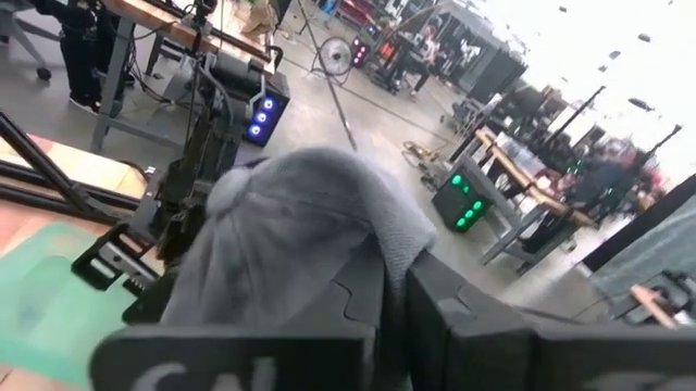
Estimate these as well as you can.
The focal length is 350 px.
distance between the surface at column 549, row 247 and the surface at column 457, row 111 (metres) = 2.64
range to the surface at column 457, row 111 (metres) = 5.38
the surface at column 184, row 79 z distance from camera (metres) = 2.48
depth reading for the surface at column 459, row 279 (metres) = 0.07
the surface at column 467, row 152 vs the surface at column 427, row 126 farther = surface at column 427, row 126
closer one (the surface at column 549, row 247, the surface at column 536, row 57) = surface at column 549, row 247
